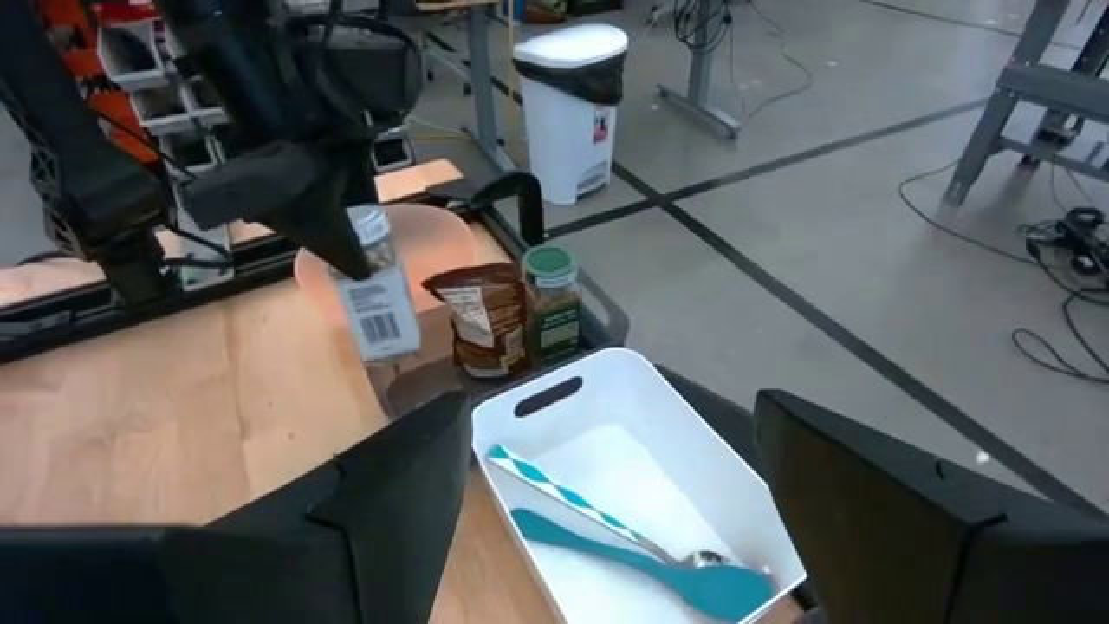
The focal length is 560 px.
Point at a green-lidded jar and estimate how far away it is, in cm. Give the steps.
Pixel: (553, 299)
Edge pixels: (529, 305), (581, 298)
Size in pixels = √((581 - 529)² + (305 - 298)²) = 52 px
Physical size ≈ 4.4 cm
Depth = focal length · physical size / size in pixels = 560 · 4.4 / 52 = 47.4 cm
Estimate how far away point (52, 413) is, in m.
0.488
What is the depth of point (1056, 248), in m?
2.068
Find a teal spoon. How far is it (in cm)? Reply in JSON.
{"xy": [640, 562], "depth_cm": 36.2}
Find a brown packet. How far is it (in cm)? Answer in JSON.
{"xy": [482, 321], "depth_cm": 45.1}
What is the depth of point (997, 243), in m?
2.102
